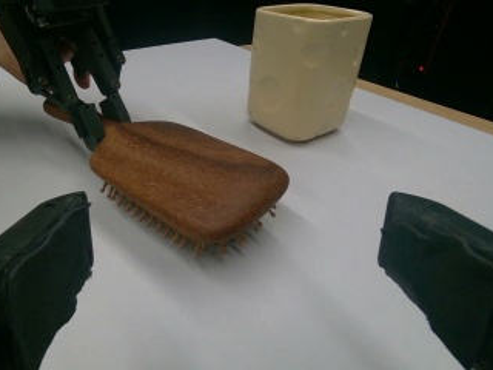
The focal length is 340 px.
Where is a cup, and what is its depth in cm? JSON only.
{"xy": [308, 34], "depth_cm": 26.2}
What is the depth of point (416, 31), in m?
1.673
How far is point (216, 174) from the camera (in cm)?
19.9
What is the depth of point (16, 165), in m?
0.284
